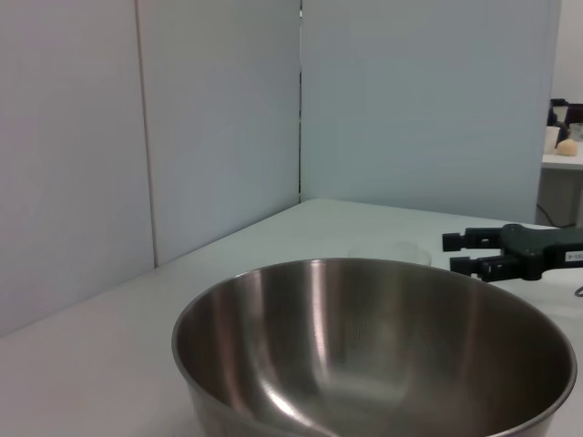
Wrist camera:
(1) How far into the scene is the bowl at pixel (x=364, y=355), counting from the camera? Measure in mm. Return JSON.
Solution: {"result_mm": 409}
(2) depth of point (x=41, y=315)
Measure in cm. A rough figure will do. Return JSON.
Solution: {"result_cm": 53}
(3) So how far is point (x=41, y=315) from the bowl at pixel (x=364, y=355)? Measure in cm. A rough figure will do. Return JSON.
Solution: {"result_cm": 31}
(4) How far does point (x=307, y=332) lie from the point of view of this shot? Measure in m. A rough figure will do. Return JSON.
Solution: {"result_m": 0.41}
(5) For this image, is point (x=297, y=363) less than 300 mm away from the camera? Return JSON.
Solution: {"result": false}
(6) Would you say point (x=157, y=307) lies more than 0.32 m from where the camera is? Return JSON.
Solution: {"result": true}
